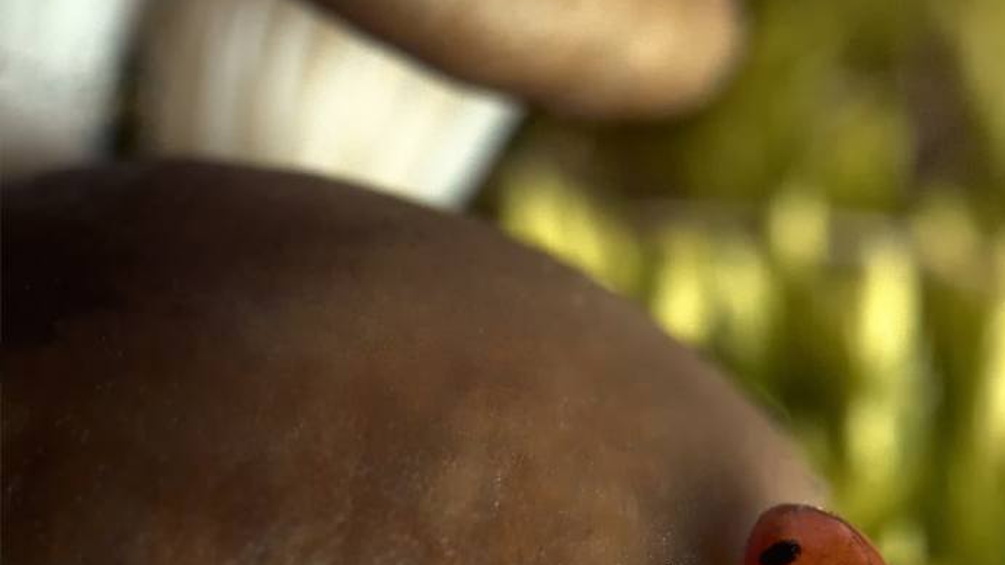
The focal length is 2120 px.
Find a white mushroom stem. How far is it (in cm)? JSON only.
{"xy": [303, 88], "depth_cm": 7.4}
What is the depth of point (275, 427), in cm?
4.8
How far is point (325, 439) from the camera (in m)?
0.048
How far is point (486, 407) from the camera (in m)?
0.049
